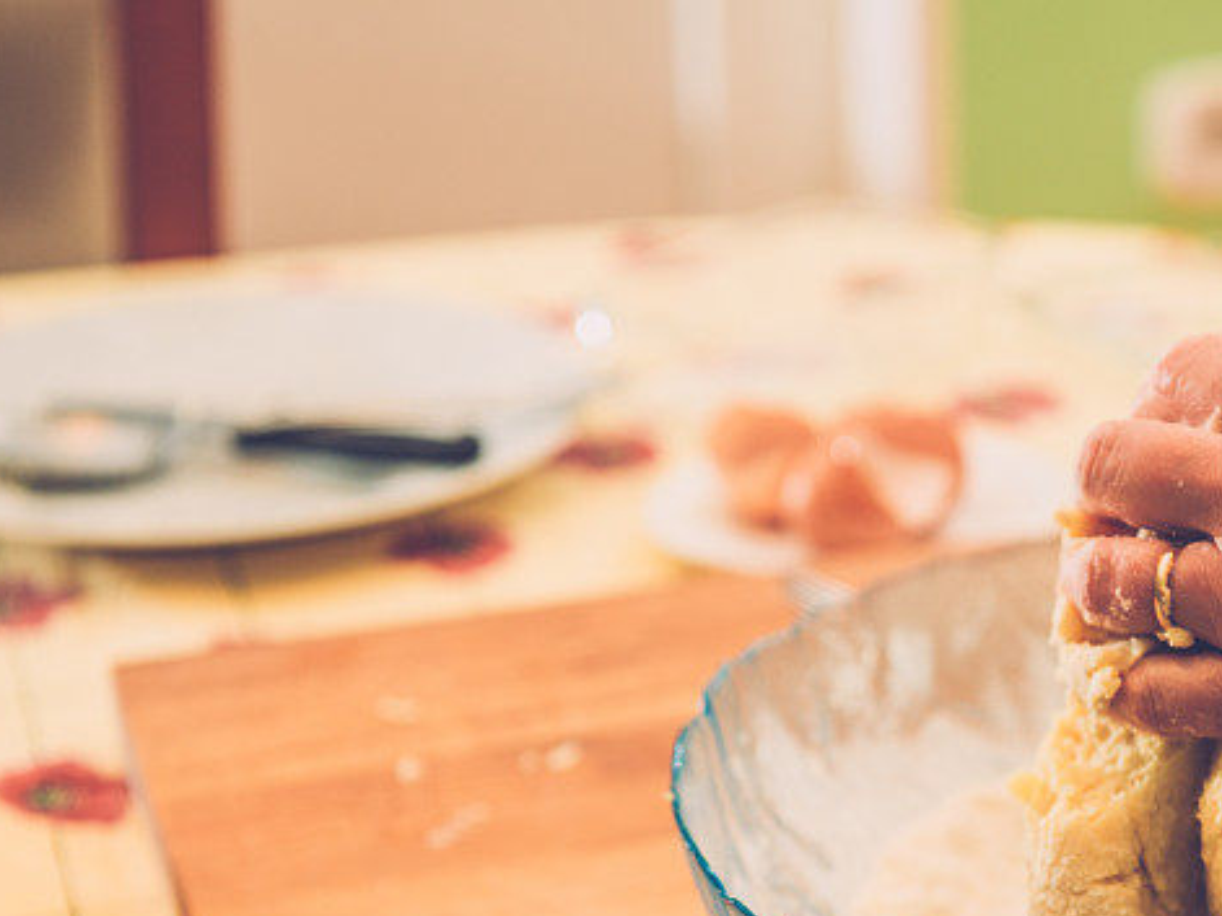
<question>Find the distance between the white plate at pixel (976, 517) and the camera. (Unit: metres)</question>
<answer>approx. 1.133m</answer>
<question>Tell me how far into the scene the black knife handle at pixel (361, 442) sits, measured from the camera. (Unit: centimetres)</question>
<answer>approx. 112.4cm</answer>
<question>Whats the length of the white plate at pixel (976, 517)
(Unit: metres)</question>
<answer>approx. 0.151m</answer>
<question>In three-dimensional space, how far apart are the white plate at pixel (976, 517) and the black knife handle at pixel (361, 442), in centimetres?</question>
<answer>approx. 22.1cm</answer>
